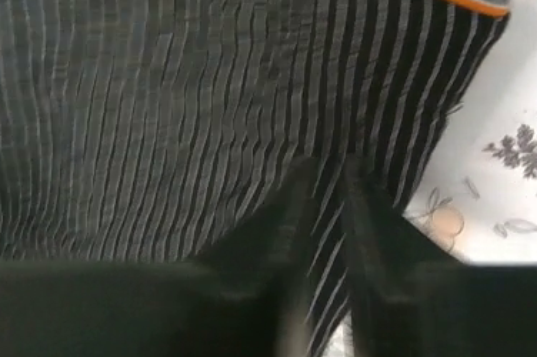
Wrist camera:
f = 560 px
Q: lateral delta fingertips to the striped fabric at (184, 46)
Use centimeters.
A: Left: 4.5 cm.
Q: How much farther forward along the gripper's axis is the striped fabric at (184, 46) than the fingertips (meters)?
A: ~0.042 m.
